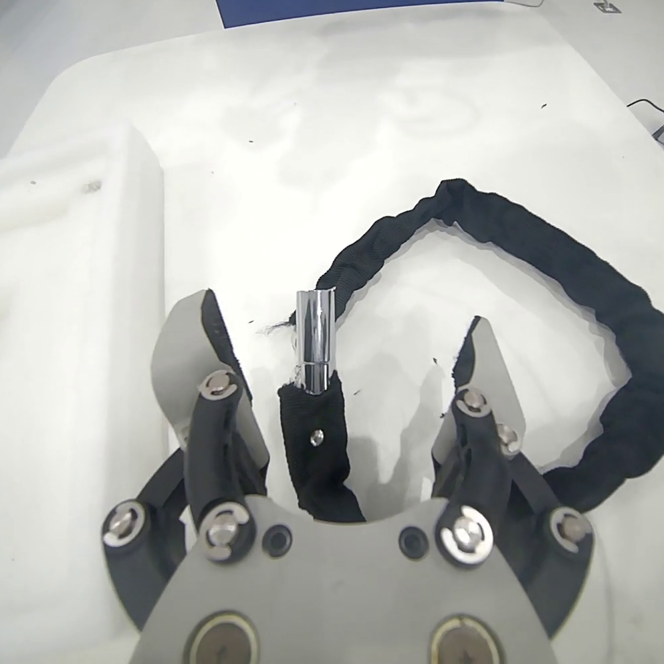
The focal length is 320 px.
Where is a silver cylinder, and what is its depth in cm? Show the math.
Position in the image: (314, 307)
Edges: (315, 290), (315, 394)
Size in pixels = 394 - 290 = 104 px
Actual size: about 4.7 cm
Distance from the camera = focal length * actual size / size in pixels = 320 * 4.7 / 104 = 14.5 cm
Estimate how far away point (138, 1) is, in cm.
190.9
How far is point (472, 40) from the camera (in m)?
0.333
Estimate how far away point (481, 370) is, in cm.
9.8
